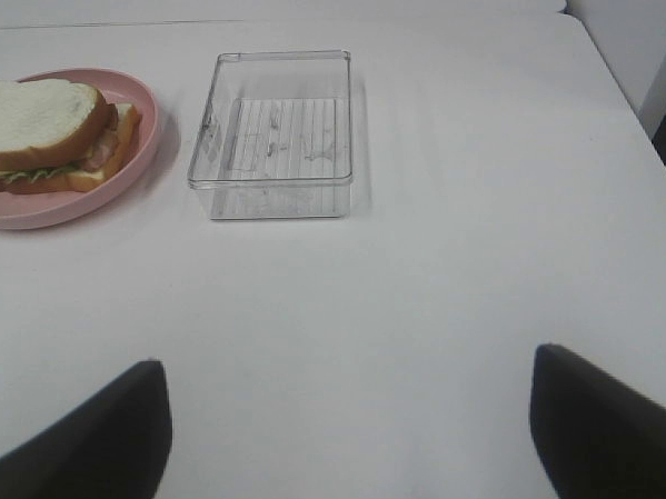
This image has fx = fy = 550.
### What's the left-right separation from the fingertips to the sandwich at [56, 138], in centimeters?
Approximately 22.9 cm to the left.

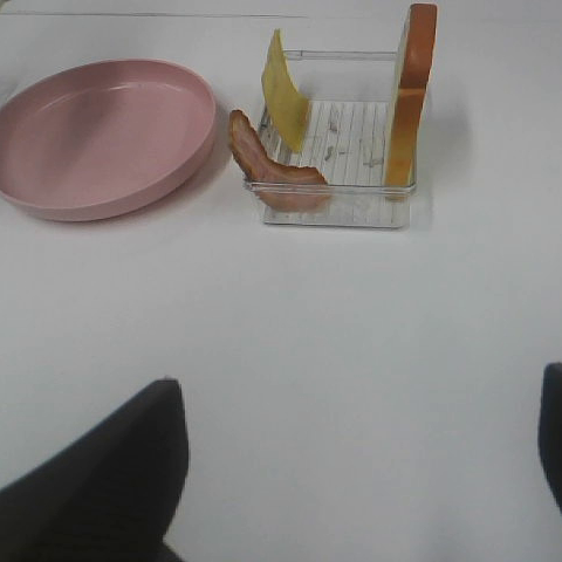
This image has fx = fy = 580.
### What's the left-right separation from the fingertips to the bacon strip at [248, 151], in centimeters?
Approximately 7.2 cm to the left.

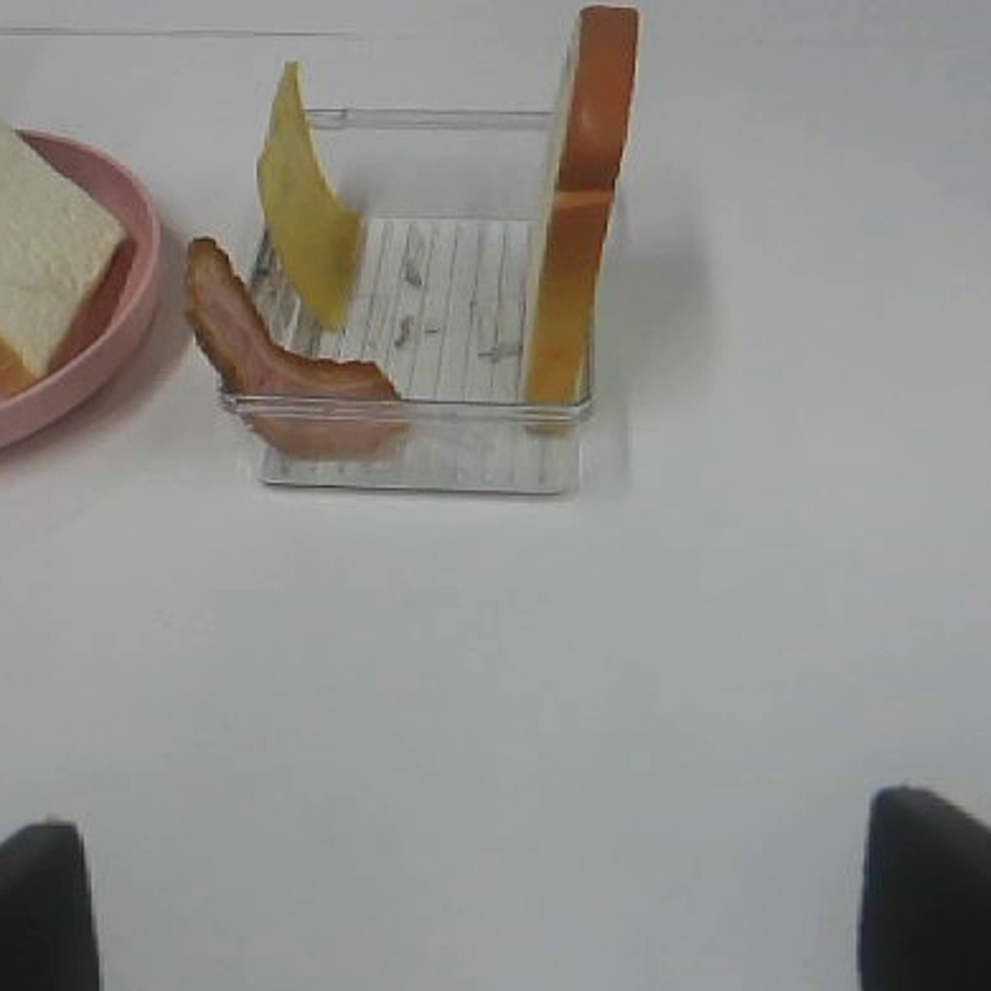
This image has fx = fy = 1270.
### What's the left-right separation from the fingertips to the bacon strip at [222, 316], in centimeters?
Approximately 7.4 cm to the left.

